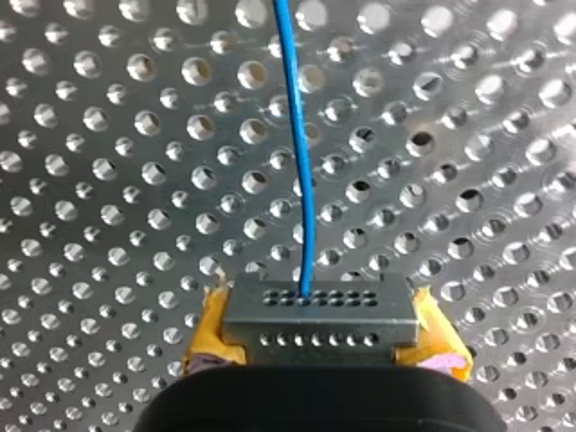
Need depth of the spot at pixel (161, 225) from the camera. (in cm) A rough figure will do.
23 cm.

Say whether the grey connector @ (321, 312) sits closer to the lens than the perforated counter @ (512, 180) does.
Yes.

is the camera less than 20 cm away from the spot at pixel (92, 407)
No.

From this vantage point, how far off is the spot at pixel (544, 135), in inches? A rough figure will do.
7 in.

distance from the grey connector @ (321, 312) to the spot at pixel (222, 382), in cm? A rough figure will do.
4 cm.

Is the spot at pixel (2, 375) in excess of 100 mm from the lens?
Yes.

